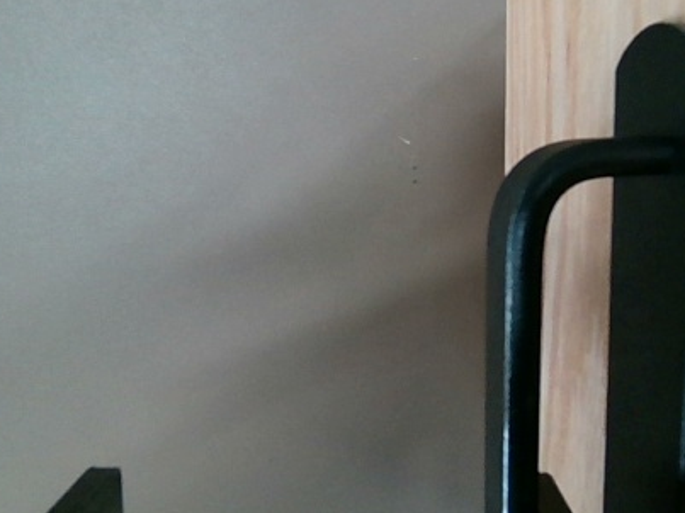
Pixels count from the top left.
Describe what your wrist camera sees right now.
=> A black bar handle with a rounded bend is mounted on a dark plate against light, pale wood on the right. The rest of the view is mostly a plain grey surface with soft shadows and a few tiny specks. Dark gripper tips show at the bottom edge.
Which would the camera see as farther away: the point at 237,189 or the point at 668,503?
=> point at 237,189
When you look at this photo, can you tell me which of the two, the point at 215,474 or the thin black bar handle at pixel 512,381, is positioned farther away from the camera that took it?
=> point at 215,474
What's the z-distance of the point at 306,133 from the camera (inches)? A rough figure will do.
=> 14
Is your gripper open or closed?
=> It looks open.
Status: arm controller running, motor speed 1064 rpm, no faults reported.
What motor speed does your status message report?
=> The status message reports a motor speed of 1064 rpm.
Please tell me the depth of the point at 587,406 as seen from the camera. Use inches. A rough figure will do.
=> 6
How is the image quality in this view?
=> The picture is somewhat dim and grainy, with soft shadows across the grey surface.
